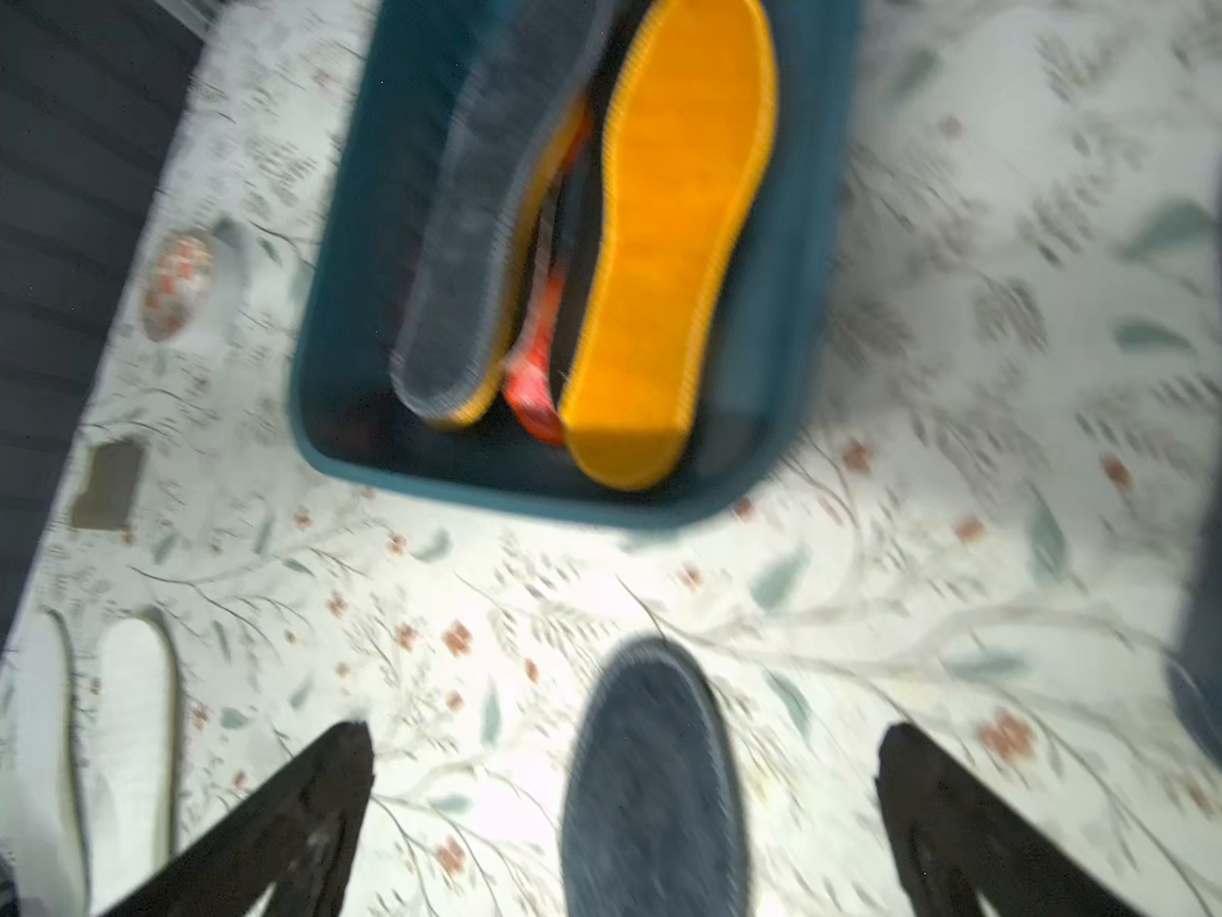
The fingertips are 14 cm off the table.
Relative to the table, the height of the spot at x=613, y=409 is 3 cm.
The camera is 24 cm above the table.
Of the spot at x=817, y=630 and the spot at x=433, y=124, the spot at x=817, y=630 is lower.
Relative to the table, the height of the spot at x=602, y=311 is 3 cm.
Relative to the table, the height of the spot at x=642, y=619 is 0 cm.
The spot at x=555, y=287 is 3 cm above the table.
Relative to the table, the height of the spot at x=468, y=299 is 5 cm.
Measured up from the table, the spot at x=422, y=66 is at 4 cm.
